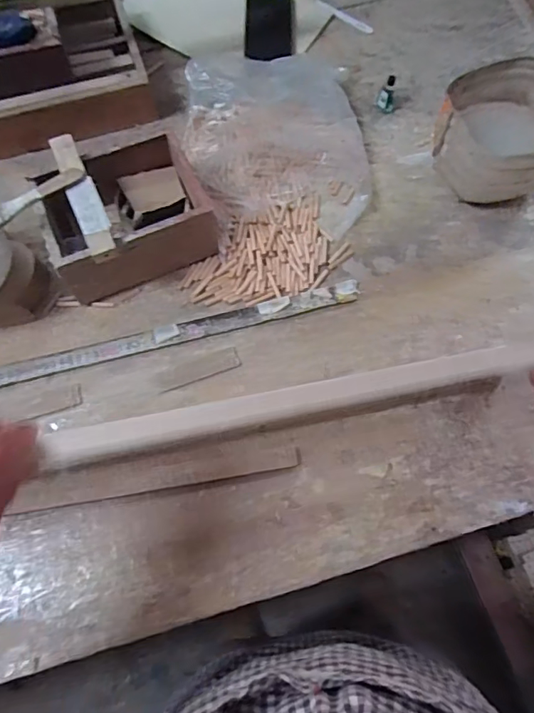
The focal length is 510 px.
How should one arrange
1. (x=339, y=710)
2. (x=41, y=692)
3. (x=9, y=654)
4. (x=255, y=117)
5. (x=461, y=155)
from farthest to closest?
(x=41, y=692)
(x=255, y=117)
(x=461, y=155)
(x=9, y=654)
(x=339, y=710)

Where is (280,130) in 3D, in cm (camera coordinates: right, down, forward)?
(1.9, -31.2, 70.6)

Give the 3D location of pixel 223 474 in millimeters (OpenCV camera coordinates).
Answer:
(-46, 126, 547)

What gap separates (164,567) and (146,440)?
0.132 m

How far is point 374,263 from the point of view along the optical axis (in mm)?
647

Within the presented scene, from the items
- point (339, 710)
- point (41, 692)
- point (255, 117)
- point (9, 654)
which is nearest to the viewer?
point (339, 710)

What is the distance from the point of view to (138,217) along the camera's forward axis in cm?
58.1

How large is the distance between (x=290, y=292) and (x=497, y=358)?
0.830ft

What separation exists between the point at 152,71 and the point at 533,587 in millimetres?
1209

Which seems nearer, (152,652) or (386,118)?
(386,118)

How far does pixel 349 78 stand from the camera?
77.2 cm

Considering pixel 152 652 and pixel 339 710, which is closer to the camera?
pixel 339 710

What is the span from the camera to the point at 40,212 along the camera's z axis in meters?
0.584

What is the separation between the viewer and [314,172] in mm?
691

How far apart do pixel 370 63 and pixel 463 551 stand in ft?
3.338

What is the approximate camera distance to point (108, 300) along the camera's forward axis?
62.5 cm

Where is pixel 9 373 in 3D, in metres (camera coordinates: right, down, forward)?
(-0.296, 0.019, 0.587)

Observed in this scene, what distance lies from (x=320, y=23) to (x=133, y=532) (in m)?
0.796

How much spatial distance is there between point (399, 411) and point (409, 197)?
29.1 centimetres

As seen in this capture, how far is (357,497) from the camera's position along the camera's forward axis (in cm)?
54.1

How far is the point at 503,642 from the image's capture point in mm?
1086

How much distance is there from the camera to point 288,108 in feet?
2.350

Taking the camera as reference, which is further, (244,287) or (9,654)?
(244,287)
